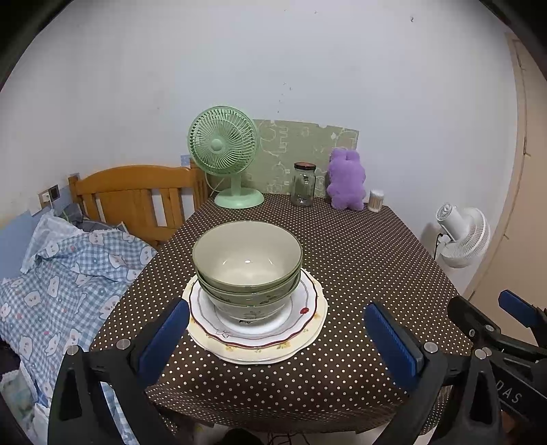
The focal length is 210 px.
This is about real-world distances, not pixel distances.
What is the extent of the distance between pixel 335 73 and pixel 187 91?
0.539m

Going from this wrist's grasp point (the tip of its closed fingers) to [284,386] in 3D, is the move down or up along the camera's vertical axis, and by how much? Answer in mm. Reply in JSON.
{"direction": "down", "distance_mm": 141}

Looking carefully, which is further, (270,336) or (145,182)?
(145,182)

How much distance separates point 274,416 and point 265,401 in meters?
0.022

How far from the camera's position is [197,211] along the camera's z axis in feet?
2.014

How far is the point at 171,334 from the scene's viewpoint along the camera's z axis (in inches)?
3.40

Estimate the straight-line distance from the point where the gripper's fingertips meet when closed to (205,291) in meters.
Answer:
0.108

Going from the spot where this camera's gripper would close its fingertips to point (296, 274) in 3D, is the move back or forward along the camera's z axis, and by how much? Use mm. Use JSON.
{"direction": "forward", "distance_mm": 80}

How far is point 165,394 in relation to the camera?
0.568 feet

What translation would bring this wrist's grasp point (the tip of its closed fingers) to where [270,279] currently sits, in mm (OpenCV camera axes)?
(-6, 15, 122)

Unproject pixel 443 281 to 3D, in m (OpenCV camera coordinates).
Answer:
(0.392, 0.102, 0.365)

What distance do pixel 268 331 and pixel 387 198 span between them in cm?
74.9

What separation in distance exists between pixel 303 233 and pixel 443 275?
1.263 ft

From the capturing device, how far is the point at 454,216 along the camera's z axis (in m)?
0.583

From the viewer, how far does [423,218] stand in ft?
2.590

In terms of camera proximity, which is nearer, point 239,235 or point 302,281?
point 239,235

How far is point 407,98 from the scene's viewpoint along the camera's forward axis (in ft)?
1.815

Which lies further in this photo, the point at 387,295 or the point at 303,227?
the point at 303,227

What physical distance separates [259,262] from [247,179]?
570 millimetres

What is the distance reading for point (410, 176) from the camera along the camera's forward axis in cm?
70.8

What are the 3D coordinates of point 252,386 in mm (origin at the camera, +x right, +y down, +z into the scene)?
(-27, 175, 202)

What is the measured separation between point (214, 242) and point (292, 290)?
112mm

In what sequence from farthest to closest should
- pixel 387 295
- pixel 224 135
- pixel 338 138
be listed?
pixel 338 138 > pixel 224 135 > pixel 387 295

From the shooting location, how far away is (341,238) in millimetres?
516

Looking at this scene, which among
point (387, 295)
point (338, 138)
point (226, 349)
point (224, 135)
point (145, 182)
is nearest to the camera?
point (226, 349)

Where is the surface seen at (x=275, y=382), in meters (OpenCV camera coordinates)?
(0.000, 0.172, 0.209)

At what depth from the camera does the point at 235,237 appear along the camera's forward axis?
270 mm
